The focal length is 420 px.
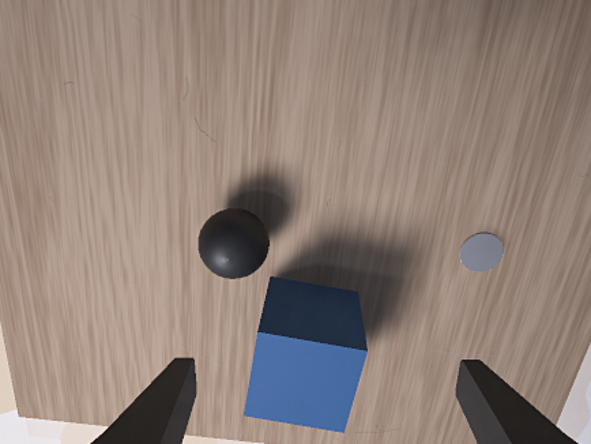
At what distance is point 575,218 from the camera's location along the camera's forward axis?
0.240 m

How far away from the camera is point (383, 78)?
0.217m

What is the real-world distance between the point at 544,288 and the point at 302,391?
0.531 ft

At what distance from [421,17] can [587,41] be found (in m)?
0.085

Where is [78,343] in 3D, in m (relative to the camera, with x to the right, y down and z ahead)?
(-0.151, 0.085, 0.294)

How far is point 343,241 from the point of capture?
254 millimetres

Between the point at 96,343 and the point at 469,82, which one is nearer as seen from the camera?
the point at 469,82

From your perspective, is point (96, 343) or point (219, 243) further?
point (96, 343)

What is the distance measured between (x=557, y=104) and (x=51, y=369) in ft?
1.204

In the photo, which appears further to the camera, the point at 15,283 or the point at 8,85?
the point at 15,283

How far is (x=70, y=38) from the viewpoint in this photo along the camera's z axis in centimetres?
21.9

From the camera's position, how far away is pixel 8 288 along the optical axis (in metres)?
0.280

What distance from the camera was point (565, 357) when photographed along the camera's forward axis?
27.6 cm

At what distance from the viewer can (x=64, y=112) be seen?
234mm

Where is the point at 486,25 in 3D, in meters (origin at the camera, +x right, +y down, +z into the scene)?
(0.096, -0.099, 0.205)

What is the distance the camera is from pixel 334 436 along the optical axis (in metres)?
0.313

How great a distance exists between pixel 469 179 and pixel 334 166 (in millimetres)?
77
